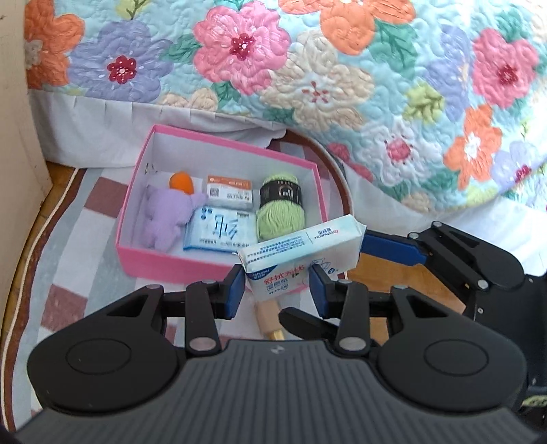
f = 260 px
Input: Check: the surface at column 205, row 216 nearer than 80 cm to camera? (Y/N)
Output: Y
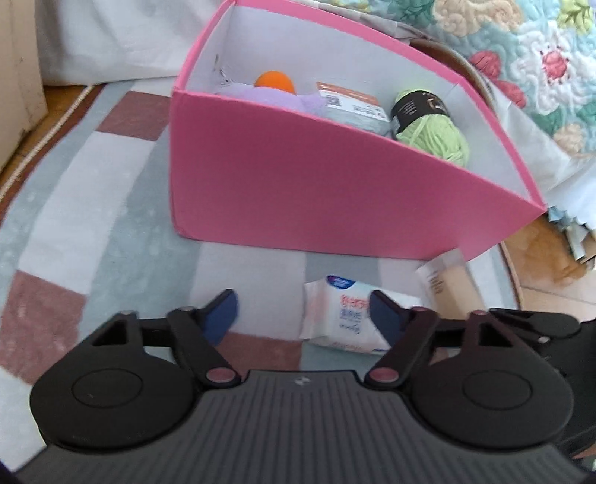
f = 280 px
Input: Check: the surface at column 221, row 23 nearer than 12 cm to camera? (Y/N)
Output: N
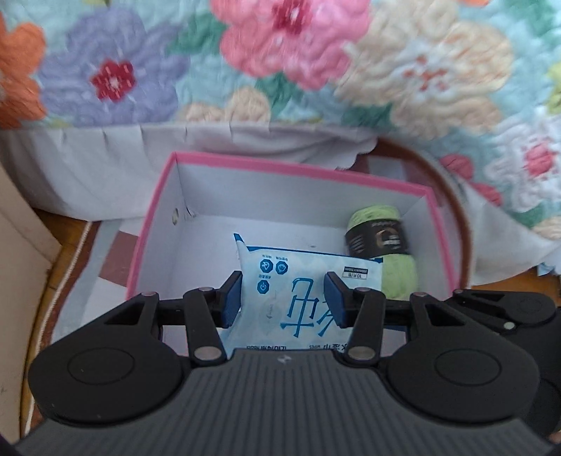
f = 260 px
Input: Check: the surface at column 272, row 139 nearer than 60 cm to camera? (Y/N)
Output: Y
